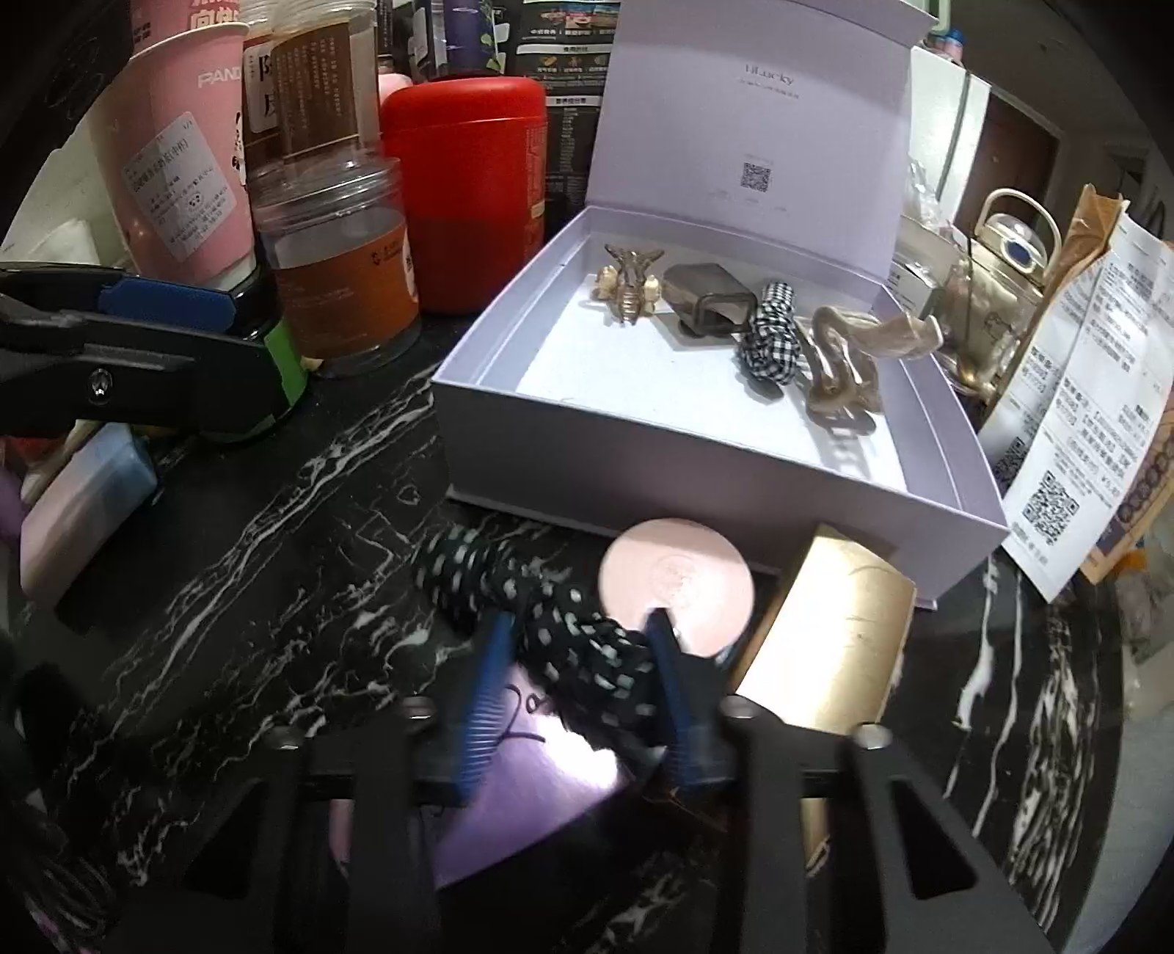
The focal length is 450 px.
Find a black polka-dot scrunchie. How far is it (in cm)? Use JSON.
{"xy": [596, 667], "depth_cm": 10.8}
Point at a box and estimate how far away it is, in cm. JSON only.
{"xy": [577, 419], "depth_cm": 13.4}
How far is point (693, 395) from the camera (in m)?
0.224
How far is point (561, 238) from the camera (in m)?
0.230
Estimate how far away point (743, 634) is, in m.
0.147
